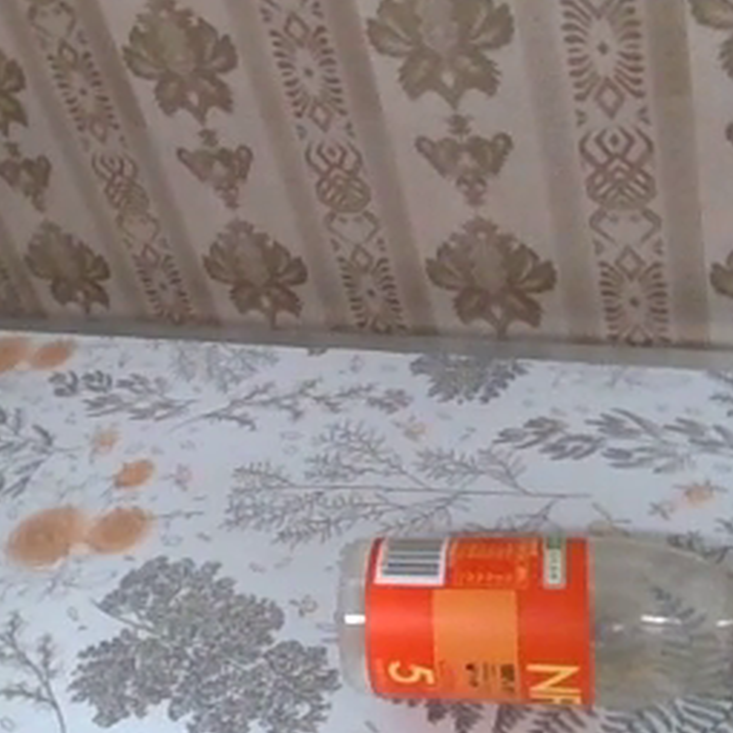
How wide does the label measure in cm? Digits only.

7.4

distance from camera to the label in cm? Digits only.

38.0

